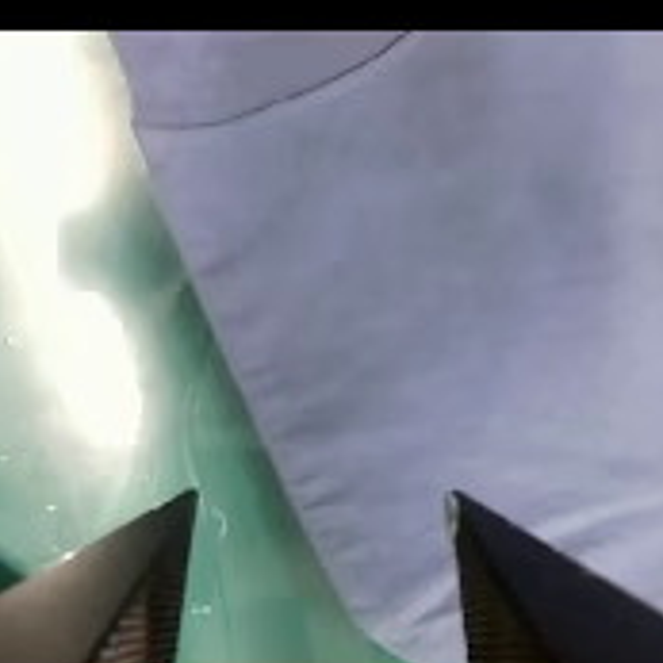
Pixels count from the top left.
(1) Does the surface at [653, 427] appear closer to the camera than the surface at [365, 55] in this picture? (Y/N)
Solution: N
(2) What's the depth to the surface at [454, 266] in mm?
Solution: In camera coordinates, the surface at [454, 266] has a depth of 242 mm.
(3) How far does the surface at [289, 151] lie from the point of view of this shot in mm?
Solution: Relative to the camera, the surface at [289, 151] sits at a depth of 227 mm.
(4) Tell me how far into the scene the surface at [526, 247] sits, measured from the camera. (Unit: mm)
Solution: From the viewpoint of this photo, the surface at [526, 247] is 244 mm away.
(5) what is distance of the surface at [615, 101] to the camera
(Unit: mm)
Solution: The surface at [615, 101] is at a depth of 235 mm.
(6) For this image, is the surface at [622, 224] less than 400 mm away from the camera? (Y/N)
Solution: Y
